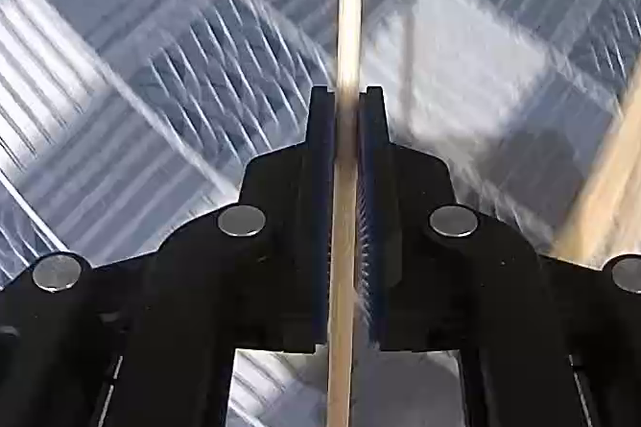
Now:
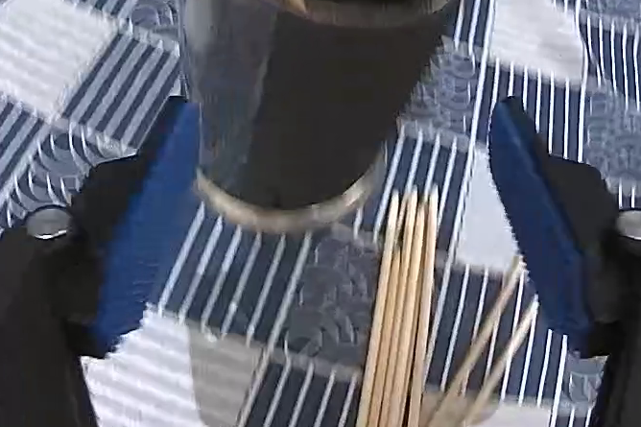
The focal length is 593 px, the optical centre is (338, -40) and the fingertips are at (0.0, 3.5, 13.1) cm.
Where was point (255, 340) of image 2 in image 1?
[538, 36]
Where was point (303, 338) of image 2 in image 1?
[579, 50]
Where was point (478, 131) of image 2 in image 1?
out of view
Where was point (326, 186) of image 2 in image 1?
out of view
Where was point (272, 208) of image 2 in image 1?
out of view
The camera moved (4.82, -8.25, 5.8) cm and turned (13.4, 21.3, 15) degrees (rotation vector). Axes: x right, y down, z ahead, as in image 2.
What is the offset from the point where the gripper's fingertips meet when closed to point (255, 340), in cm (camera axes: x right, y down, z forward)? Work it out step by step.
In image 1: (538, 36)
Lens distortion: too large to triangulate
Estimated depth ≈ 23.1 cm
Right of the camera ≈ -3.8 cm
Down from the camera ≈ 17.6 cm
Offset = (right, down, depth) - fingertips = (-3.8, 17.6, 23.1) - (0.0, 3.5, 13.1) = (-3.8, 14.1, 10.0) cm
Would closing now pinch that exact spot? no
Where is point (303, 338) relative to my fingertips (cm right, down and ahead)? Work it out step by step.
In image 1: (579, 50)
Lens distortion: too large to triangulate
Estimated depth ≈ 23.6 cm
Right of the camera ≈ -1.6 cm
Down from the camera ≈ 17.7 cm
Offset = (right, down, depth) - fingertips = (-1.6, 17.7, 23.6) - (0.0, 3.5, 13.1) = (-1.6, 14.2, 10.5) cm
Would closing now pinch that exact spot? no
